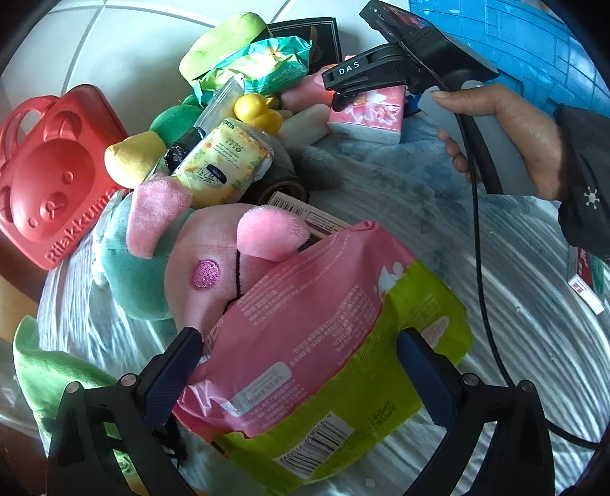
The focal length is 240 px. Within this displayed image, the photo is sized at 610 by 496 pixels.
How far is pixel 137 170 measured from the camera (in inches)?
8.62

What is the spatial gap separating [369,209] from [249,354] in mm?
168

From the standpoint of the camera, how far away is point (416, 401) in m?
0.098

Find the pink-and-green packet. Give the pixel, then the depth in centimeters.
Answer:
[327,343], 8.9 centimeters

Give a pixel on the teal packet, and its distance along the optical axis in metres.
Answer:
(263, 68), 0.201 metres

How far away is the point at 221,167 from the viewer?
15.6 cm

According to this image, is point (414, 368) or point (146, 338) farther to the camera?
point (146, 338)

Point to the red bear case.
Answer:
(50, 179)

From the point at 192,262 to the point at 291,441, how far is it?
0.102 metres

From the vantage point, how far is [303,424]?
0.082 m

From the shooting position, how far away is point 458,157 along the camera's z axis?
145 mm

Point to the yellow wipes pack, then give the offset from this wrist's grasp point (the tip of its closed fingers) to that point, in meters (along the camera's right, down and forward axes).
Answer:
(225, 163), offset (-0.055, -0.106, 0.025)

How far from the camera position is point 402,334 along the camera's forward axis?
9.6 cm

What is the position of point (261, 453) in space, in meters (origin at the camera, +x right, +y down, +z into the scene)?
(-0.017, 0.085, 0.078)

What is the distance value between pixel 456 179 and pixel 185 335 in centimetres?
28.3

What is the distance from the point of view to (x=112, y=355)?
0.170 metres

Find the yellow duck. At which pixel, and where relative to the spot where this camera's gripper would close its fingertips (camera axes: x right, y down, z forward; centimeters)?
[257, 113], offset (-4.1, -17.5, 5.9)

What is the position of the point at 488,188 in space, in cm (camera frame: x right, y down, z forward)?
(13.6, -5.2, 12.5)

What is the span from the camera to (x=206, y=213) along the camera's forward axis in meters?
0.134

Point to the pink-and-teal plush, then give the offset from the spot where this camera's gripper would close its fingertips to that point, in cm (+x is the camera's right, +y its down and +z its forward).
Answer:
[190, 275], offset (-5.9, -2.7, -1.4)

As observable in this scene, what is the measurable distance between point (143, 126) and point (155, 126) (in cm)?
25.7

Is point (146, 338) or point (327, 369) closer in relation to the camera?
point (327, 369)

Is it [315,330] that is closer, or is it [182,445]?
[315,330]
